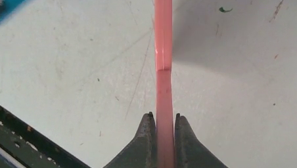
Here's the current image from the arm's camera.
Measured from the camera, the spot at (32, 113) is 43 cm away.
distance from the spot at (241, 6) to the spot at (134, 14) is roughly 11 cm
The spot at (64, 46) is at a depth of 37 cm.
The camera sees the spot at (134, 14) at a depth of 31 cm.
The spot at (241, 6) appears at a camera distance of 25 cm.
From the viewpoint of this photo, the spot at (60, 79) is 38 cm away.
